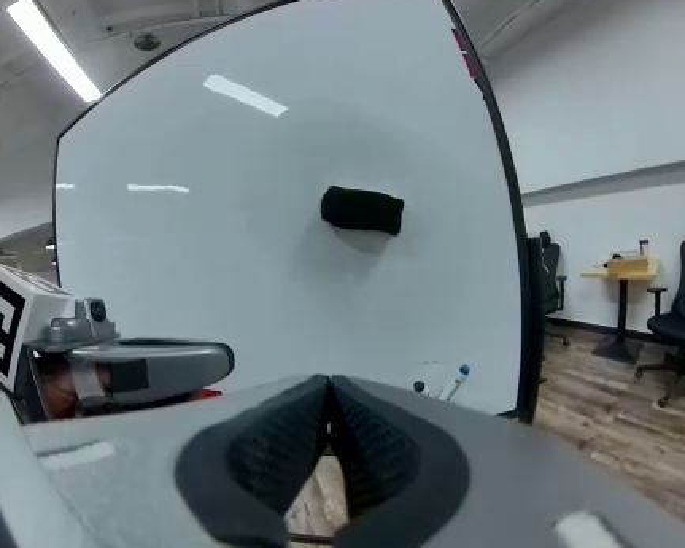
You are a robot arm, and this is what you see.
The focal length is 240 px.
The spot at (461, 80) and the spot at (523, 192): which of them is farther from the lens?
spot at (523, 192)
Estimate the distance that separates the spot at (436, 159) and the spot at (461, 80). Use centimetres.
16.4
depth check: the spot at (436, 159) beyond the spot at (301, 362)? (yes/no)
no
